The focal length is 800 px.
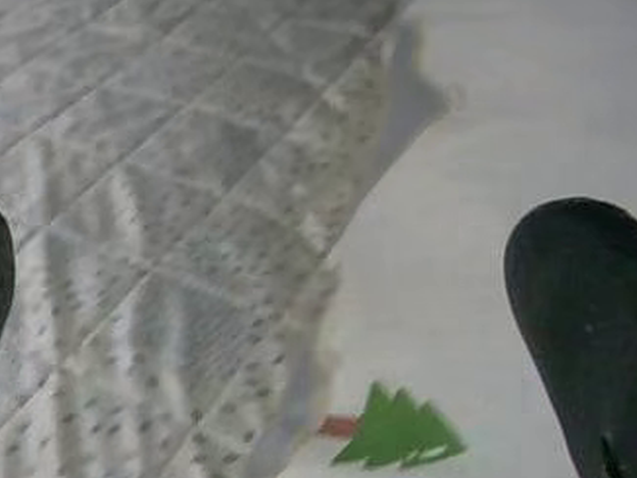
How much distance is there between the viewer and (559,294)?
9.6 centimetres

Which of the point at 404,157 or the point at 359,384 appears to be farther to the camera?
the point at 404,157

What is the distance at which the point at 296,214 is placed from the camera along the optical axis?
1.942 feet

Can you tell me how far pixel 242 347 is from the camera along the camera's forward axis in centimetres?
49.8

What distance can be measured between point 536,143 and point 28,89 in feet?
1.603

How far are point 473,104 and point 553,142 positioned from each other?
65 millimetres

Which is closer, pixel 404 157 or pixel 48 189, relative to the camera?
pixel 404 157

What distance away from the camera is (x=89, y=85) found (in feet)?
2.330

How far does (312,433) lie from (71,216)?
0.322 metres

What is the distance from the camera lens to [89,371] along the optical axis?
0.478 m

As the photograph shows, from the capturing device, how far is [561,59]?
463mm

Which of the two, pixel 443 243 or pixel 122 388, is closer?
pixel 443 243

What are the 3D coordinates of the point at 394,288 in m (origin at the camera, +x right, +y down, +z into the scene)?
(0.034, 0.022, 0.372)

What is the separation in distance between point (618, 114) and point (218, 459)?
272mm

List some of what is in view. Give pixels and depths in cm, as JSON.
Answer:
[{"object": "small green tree", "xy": [392, 430], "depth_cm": 31.7}]

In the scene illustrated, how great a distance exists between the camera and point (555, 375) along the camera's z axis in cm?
9.8

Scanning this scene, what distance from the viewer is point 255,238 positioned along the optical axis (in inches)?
22.50

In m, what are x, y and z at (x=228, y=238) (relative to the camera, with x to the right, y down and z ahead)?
(-0.065, -0.001, 0.570)
